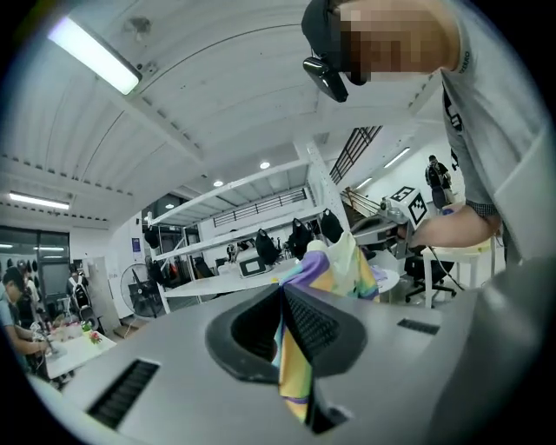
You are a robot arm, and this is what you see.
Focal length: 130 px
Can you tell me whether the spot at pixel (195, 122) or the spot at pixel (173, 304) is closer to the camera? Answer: The spot at pixel (195, 122).
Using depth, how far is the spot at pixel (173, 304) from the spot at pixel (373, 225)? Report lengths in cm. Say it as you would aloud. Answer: Four hundred fifty-seven centimetres.
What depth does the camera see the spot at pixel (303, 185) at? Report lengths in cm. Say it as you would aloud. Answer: One hundred fifty-six centimetres.
